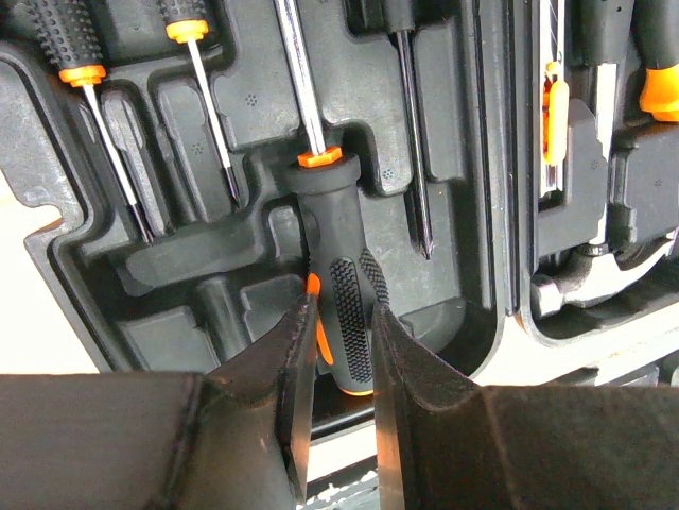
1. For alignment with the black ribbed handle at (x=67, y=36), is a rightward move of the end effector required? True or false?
false
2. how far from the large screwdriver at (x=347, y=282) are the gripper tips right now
about 1.3 centimeters
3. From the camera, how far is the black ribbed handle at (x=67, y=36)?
about 10.3 centimeters
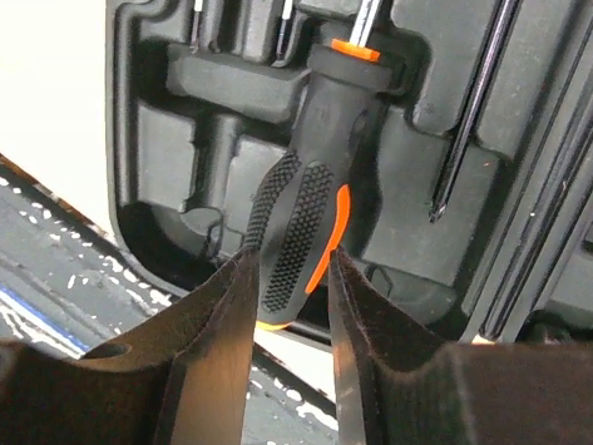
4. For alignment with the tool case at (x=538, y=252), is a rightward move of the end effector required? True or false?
true
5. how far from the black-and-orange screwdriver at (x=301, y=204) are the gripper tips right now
about 1.8 centimeters
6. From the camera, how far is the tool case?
about 15.3 centimeters
